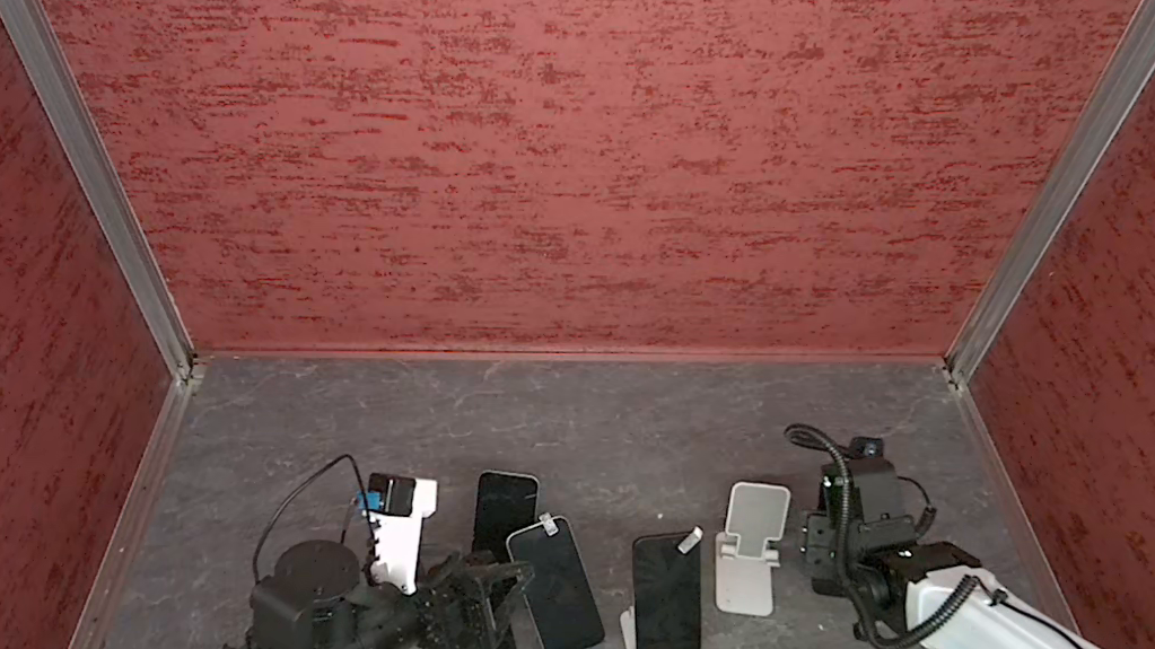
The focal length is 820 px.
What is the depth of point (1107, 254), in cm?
97.0
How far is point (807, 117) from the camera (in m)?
0.958
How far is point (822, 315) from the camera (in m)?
1.196
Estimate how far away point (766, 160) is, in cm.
99.8
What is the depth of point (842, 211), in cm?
106.6
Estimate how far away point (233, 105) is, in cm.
95.8
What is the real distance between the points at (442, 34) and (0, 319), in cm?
55.5
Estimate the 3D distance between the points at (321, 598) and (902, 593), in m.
0.436
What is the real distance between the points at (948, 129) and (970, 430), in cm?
45.7
